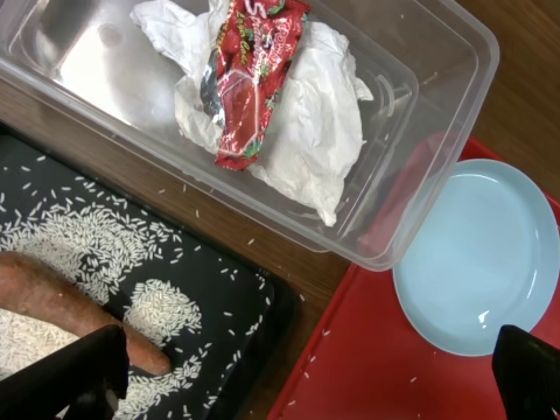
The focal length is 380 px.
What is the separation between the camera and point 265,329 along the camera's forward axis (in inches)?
12.77

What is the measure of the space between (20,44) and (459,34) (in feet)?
1.043

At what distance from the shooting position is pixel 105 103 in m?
0.303

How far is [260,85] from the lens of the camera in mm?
280

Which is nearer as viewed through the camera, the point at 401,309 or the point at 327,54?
the point at 327,54

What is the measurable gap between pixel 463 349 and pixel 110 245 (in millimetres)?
326

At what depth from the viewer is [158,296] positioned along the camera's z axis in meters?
0.309

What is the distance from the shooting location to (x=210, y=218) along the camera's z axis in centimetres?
31.8

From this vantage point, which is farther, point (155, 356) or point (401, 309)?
point (401, 309)

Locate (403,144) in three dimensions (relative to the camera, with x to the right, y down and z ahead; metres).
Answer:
(0.110, -0.059, 0.330)

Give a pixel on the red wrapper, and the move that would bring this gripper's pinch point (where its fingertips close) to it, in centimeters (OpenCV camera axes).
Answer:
[249, 70], offset (-3.0, -13.6, 18.6)

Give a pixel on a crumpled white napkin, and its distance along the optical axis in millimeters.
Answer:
[313, 128], 301 millimeters

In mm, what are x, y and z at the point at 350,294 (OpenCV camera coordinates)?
(64, 76, 337)

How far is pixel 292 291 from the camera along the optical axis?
0.330 m

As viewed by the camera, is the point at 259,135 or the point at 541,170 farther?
the point at 541,170

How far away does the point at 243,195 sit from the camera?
288mm

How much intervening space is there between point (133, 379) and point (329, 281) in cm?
17.6

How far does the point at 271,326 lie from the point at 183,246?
99mm

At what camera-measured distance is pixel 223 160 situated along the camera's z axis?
28.5 cm
